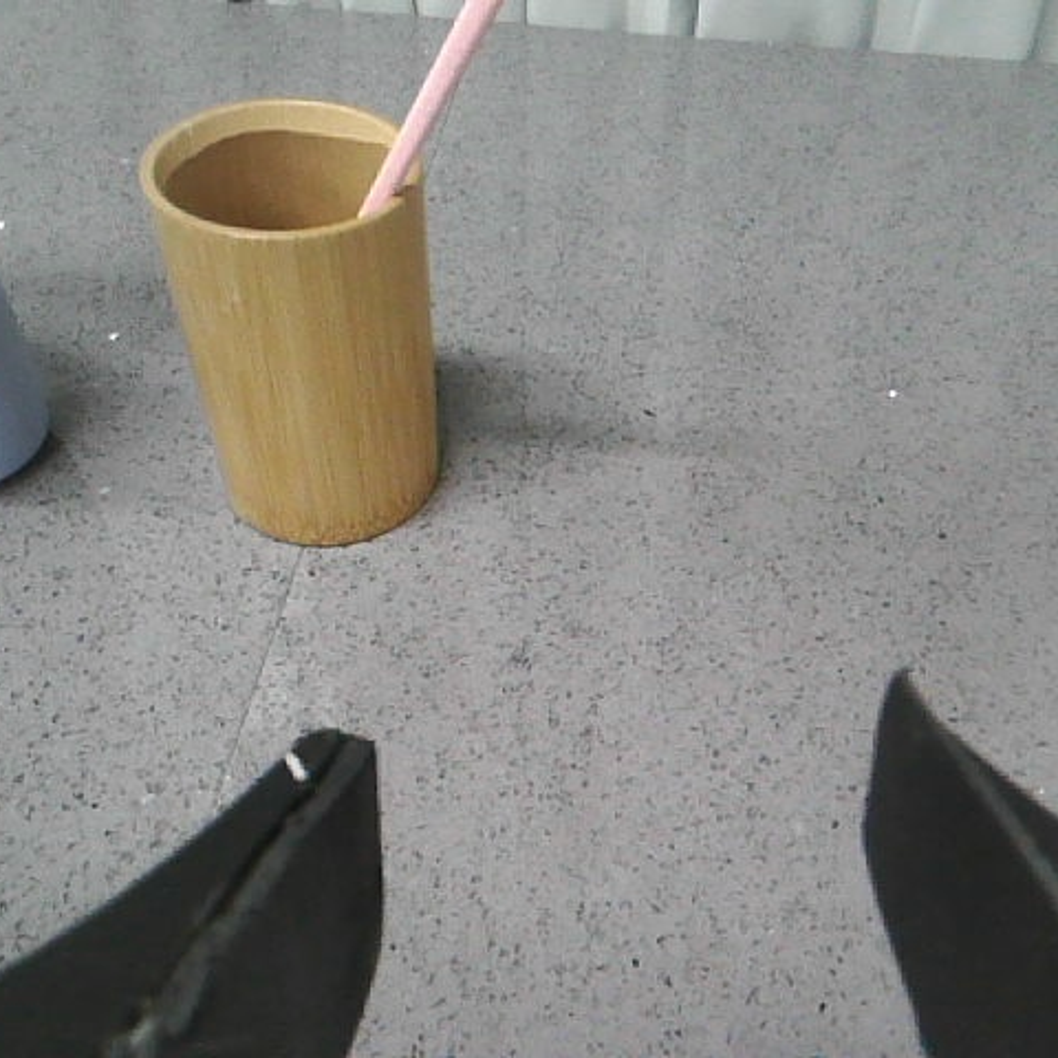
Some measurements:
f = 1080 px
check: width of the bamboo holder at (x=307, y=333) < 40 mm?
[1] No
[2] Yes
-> [1] No
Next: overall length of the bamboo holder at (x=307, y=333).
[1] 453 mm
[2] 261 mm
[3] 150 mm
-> [3] 150 mm
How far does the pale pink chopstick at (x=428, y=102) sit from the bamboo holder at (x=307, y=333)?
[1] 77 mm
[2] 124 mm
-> [1] 77 mm
